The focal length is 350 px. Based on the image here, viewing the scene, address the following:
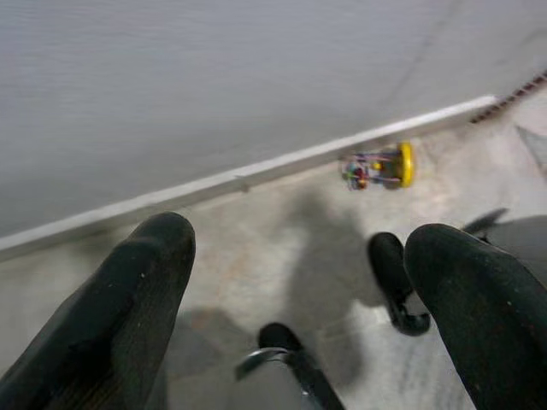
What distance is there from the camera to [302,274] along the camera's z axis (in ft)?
2.19

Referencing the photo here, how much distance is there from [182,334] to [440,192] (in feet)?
1.91

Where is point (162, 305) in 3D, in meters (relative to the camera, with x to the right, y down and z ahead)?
(-0.025, 0.022, 0.077)

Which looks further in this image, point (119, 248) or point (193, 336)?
point (193, 336)

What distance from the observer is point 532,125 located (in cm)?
76.4

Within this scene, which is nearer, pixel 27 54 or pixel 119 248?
pixel 119 248

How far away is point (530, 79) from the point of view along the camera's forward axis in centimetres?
59.3

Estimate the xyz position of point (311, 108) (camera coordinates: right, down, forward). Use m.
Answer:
(0.050, -0.132, 0.478)

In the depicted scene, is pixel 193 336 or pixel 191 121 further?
pixel 193 336

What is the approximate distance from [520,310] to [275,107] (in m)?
0.41

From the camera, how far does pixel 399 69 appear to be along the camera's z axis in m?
0.45

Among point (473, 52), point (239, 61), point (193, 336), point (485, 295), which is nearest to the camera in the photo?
point (485, 295)

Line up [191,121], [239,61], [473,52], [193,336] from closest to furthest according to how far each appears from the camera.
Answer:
[239,61] < [191,121] < [473,52] < [193,336]

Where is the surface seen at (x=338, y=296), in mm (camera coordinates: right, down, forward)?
(120, 176, 663)

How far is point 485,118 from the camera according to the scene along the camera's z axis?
733 mm

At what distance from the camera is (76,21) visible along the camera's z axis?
226 millimetres

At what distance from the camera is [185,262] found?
93 mm

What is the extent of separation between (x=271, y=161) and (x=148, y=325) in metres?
0.56

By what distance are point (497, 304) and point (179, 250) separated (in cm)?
7.1

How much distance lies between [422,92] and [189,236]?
0.54m

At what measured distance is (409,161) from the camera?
629 mm

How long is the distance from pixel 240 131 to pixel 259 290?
321 millimetres

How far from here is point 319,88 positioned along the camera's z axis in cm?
43.2
